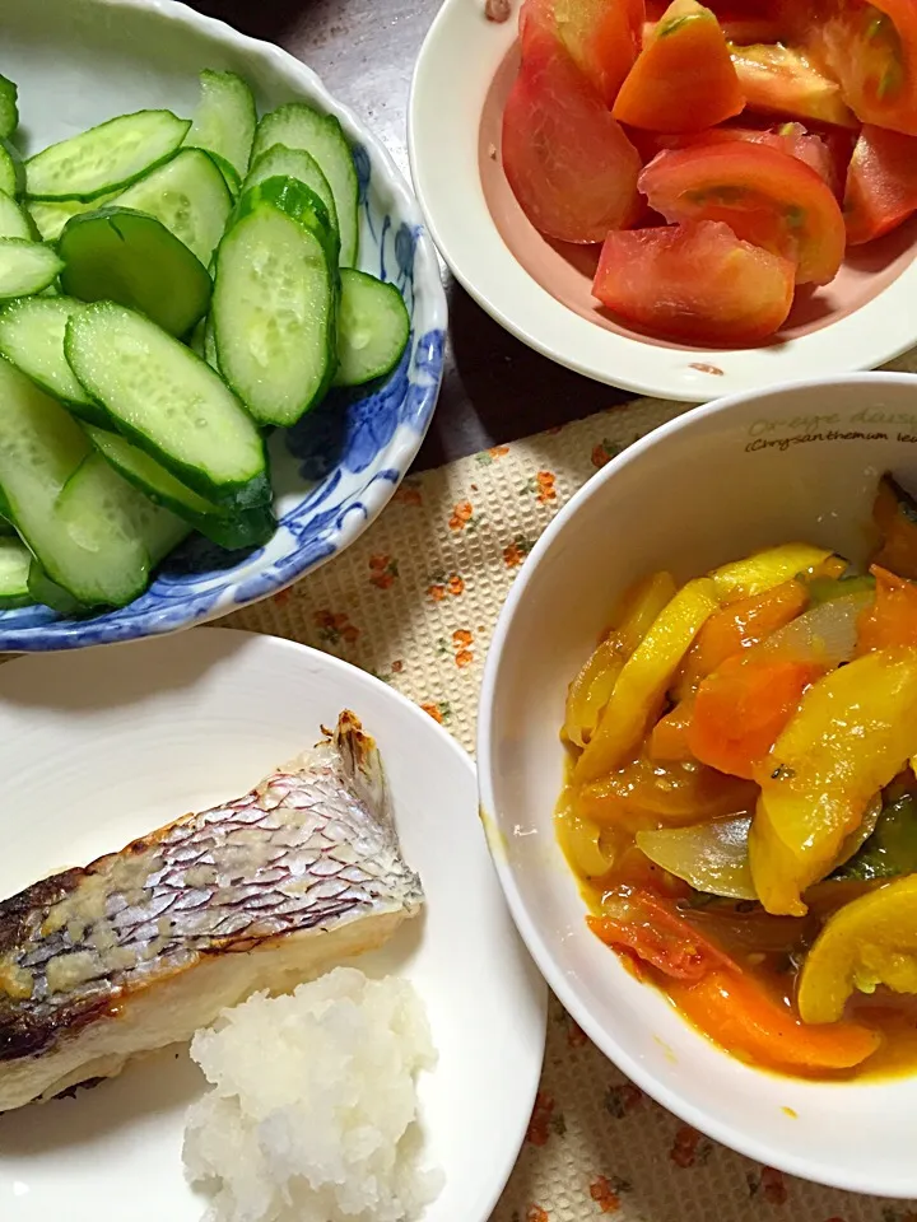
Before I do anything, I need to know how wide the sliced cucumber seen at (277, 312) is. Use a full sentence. The sliced cucumber seen at (277, 312) has a width of 2.8 cm.
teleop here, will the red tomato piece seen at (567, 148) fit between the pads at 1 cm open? No
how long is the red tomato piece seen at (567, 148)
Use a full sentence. Based on the photo, the length of the red tomato piece seen at (567, 148) is estimated at 5.3 cm.
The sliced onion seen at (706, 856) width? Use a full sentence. The width of the sliced onion seen at (706, 856) is 1.5 cm.
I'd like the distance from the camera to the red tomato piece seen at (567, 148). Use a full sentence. Measured from the camera, the red tomato piece seen at (567, 148) is 41.8 cm away.
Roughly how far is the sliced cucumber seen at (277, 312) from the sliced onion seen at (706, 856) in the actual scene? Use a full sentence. A string stretched from the sliced cucumber seen at (277, 312) to the sliced onion seen at (706, 856) would measure 15.8 cm.
